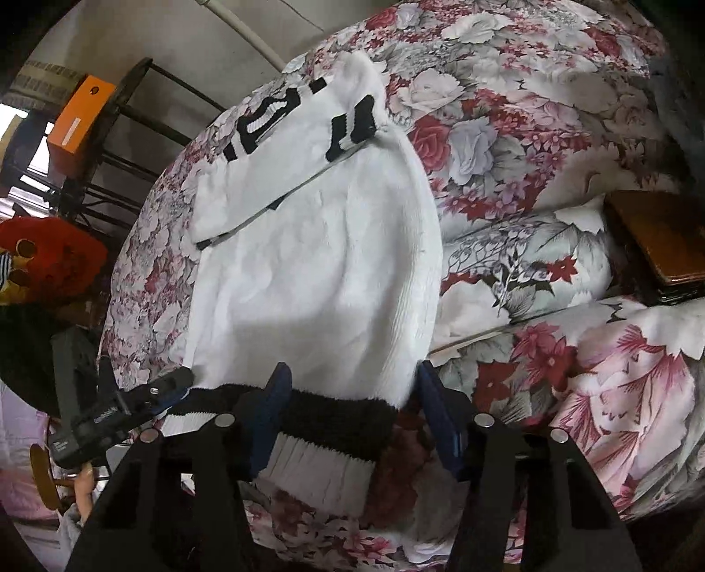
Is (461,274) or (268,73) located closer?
(461,274)

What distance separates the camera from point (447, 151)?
0.186 m

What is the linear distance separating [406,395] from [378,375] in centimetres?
1.6

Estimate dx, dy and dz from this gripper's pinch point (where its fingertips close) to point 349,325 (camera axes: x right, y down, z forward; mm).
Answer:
(-5, -20, 36)

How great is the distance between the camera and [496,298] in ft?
0.419

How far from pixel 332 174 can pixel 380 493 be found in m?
0.264

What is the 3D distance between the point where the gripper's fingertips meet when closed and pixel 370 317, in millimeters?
39

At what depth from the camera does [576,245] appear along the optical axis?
4.47 inches

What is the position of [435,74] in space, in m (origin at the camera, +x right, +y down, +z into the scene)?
(0.088, -0.244, 0.211)

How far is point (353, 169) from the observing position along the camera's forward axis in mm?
238

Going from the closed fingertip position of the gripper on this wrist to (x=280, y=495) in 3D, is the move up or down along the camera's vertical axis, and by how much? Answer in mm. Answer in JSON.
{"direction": "down", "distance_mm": 79}

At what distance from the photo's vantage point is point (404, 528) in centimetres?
8.6

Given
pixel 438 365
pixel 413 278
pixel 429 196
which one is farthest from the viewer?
pixel 429 196

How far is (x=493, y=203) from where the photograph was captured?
0.150m

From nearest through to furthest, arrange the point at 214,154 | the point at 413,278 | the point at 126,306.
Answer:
the point at 413,278, the point at 214,154, the point at 126,306

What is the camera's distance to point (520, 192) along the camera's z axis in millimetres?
141

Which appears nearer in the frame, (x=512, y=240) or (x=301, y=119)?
(x=512, y=240)

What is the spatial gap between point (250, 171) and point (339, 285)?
269 mm

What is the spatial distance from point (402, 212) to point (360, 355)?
0.101 metres

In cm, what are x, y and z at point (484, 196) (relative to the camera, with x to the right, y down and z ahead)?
(8.5, -6.7, 15.5)

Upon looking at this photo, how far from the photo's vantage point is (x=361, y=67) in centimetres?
25.5

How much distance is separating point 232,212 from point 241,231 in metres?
0.050

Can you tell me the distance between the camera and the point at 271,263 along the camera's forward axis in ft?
0.878

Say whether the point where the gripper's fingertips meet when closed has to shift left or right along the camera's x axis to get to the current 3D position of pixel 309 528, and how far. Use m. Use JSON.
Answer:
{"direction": "left", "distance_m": 0.027}

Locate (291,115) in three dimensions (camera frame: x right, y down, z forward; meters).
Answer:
(-0.089, -0.256, 0.311)

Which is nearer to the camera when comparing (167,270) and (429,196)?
(429,196)

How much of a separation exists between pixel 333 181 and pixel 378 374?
19.9 centimetres
